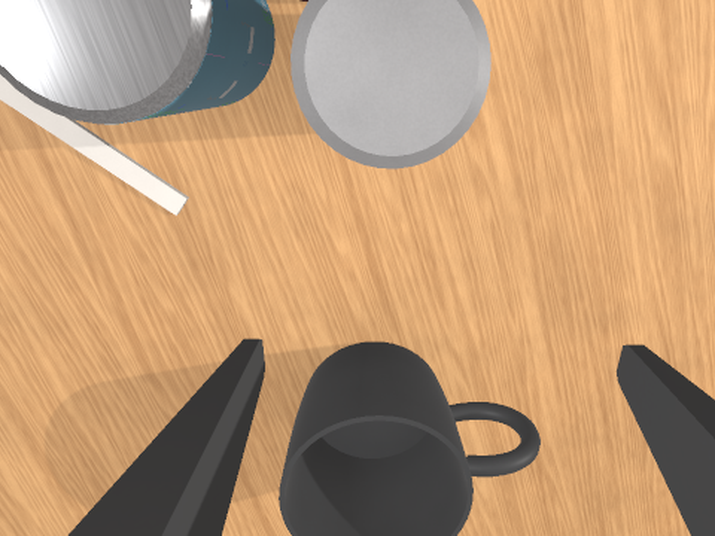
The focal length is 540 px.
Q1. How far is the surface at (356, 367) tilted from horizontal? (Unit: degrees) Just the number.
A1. 87

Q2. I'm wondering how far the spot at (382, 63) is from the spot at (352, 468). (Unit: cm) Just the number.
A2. 25.6

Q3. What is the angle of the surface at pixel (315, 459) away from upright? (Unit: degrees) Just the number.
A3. 4

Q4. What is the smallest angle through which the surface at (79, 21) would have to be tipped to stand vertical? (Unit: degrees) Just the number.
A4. 90

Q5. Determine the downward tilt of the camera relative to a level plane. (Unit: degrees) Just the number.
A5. 71

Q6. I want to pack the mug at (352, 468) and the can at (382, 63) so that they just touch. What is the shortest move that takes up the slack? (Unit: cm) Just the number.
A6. 11.5

